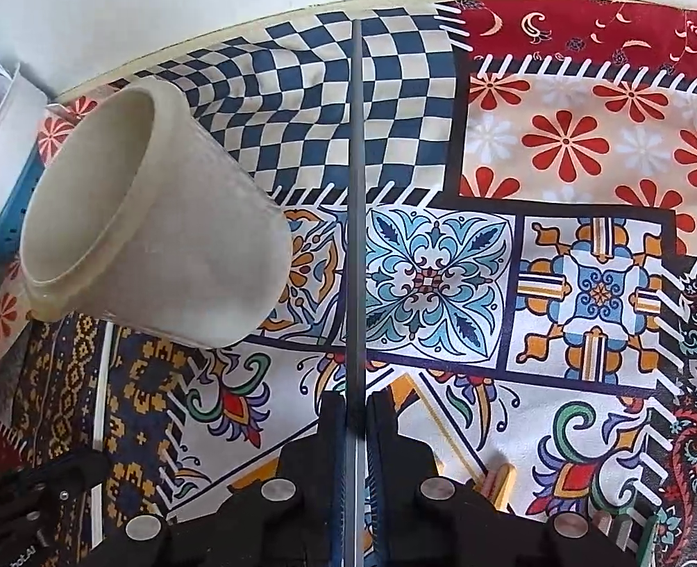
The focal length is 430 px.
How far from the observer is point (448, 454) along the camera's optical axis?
0.144m

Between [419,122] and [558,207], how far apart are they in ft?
0.259

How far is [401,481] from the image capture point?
83mm

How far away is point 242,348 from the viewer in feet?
0.628

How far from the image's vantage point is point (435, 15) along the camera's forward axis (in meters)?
0.168

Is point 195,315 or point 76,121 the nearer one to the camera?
point 195,315

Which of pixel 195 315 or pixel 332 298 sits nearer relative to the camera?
pixel 195 315

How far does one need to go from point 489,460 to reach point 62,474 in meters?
0.205

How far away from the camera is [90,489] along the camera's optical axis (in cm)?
19.9

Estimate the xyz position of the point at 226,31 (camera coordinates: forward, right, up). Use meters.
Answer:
(0.218, -0.073, 0.152)

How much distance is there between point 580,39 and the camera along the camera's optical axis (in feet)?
0.510

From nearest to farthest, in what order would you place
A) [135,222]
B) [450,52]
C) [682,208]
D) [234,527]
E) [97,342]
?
[234,527]
[135,222]
[682,208]
[450,52]
[97,342]

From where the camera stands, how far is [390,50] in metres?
0.203

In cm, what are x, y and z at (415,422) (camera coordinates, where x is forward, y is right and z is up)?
(15.3, 2.5, -5.2)

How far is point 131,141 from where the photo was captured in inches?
6.07

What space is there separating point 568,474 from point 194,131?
0.175 meters

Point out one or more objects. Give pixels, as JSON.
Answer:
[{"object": "grey chopstick", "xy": [357, 189]}]

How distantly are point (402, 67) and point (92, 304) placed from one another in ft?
0.617
